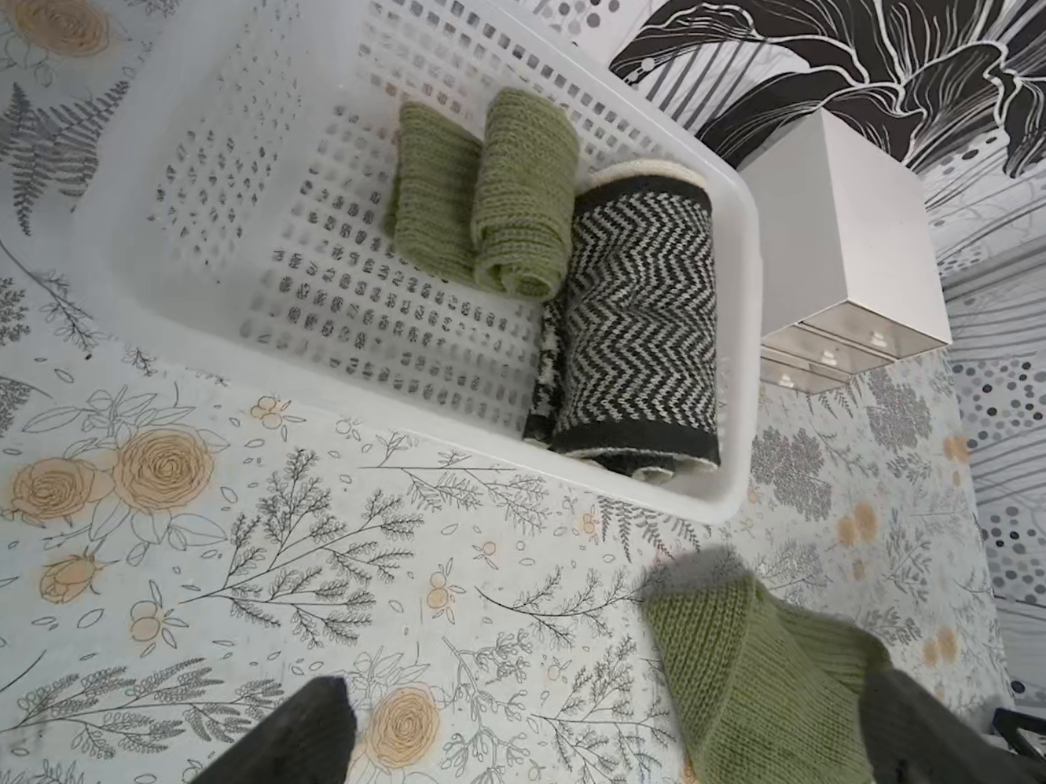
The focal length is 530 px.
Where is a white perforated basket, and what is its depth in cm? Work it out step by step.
Position in the image: (240, 268)
Endpoints: (131, 88), (759, 300)
Size in the image = √((759 − 131)² + (300 − 88)²) = 663 px
Actual size ≈ 36.3 cm
Distance = focal length × actual size ÷ size in the image = 530 × 36.3 ÷ 663 = 29.0 cm
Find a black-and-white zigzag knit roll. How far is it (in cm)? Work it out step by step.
Position in the image: (638, 291)
Endpoints: (563, 327), (715, 327)
Size in the image = 715 − 563 = 152 px
Actual size ≈ 10.6 cm
Distance = focal length × actual size ÷ size in the image = 530 × 10.6 ÷ 152 = 37.0 cm
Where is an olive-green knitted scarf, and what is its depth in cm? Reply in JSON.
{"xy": [769, 668], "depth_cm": 44.0}
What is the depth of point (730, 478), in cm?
34.9
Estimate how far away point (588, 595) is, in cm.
38.7
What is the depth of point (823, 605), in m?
0.521
